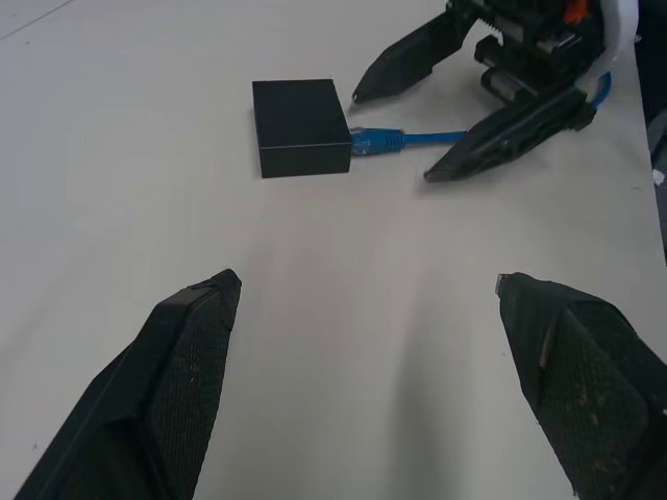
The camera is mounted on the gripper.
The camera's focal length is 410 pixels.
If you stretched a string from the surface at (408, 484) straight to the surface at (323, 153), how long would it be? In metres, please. 0.148
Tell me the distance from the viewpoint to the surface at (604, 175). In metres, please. 0.229
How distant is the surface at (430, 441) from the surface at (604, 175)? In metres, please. 0.183
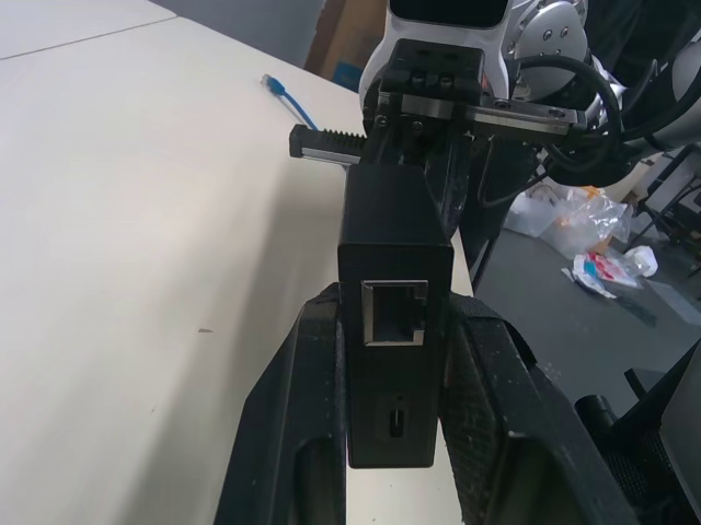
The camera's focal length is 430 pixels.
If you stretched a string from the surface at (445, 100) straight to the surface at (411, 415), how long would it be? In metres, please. 0.109
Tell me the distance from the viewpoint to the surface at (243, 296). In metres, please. 0.244
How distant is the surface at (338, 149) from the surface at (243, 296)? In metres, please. 0.105
